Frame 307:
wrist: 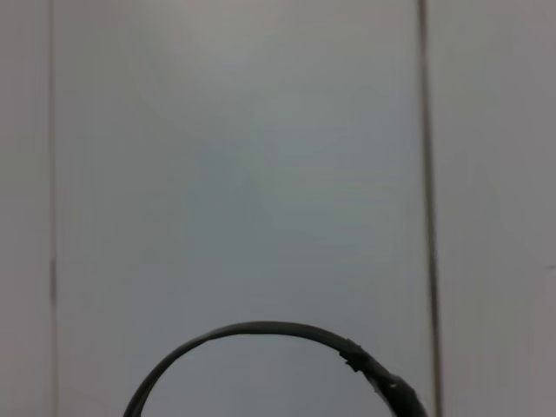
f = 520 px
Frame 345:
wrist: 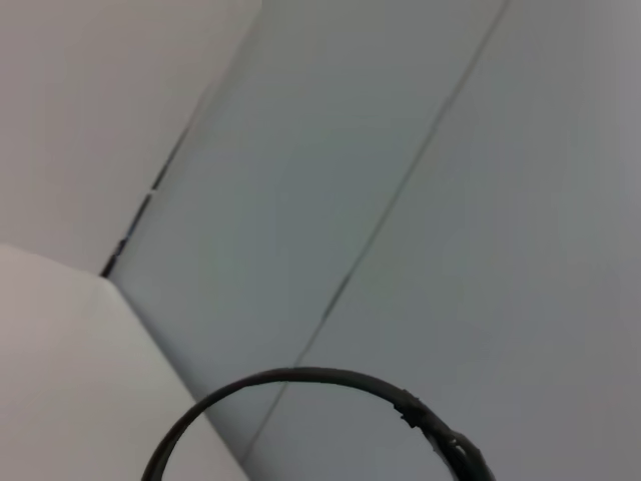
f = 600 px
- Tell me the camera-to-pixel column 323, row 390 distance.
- 53.8 cm
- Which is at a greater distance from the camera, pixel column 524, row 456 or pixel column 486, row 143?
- Pixel column 486, row 143
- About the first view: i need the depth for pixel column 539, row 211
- 35.1 cm
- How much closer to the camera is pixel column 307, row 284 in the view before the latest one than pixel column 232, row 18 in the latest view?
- 38.0 cm
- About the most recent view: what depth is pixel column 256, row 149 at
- 72.4 cm
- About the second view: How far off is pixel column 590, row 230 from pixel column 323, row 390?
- 26.0 cm
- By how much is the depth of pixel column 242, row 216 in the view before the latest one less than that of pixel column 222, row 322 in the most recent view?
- 21.0 cm
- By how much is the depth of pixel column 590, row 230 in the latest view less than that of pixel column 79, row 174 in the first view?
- 12.0 cm
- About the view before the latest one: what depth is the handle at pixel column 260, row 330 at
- 44.2 cm
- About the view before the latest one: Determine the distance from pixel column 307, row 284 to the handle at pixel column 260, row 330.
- 5.9 cm
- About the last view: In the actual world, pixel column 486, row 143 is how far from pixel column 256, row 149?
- 30.8 cm
